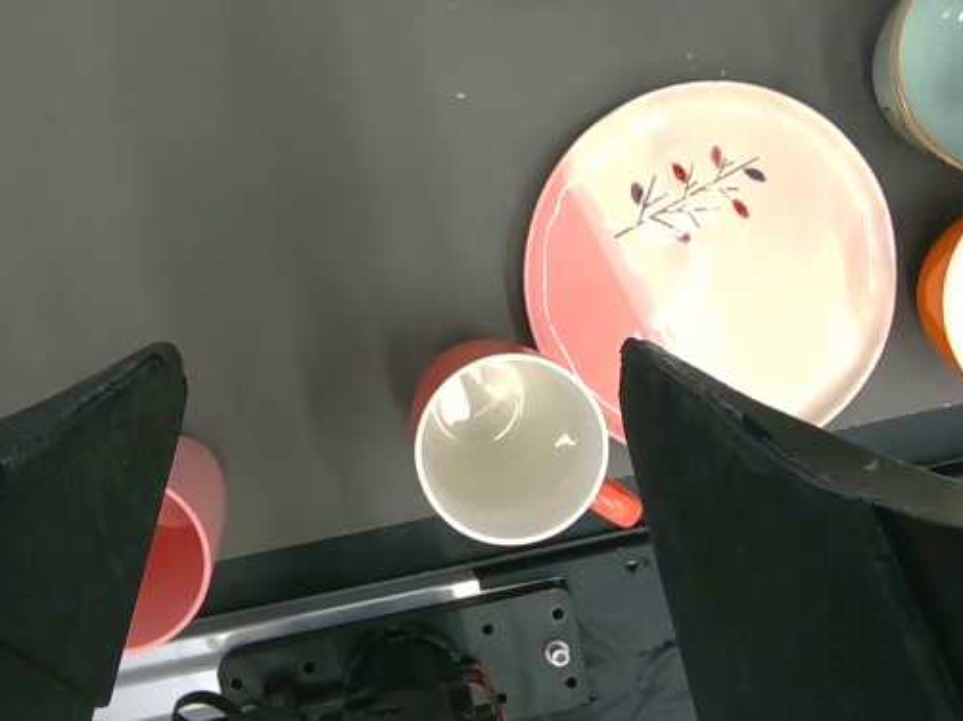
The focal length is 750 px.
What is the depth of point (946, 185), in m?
0.42
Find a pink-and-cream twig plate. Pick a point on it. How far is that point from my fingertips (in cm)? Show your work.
Where the fingertips would meet: at (398, 359), depth: about 14.9 cm
Pink-and-cream twig plate: at (714, 223), depth: about 41.1 cm
Forward = object depth - fingertip depth = 41.1 - 14.9 = 26.2 cm
Right of the fingertips: about 17.6 cm
Down from the fingertips: about -4.1 cm
Total distance = sqrt(forward^2 + right^2 + down^2) = sqrt(26.2^2 + 17.6^2 + (-4.1)^2) = 31.8 cm
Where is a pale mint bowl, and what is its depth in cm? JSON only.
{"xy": [935, 58], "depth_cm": 39.4}
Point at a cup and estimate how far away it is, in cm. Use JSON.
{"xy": [181, 558], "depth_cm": 36.0}
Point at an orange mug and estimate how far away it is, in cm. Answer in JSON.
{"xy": [956, 298], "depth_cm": 38.5}
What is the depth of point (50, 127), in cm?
40.1
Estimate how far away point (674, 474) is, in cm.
11.8
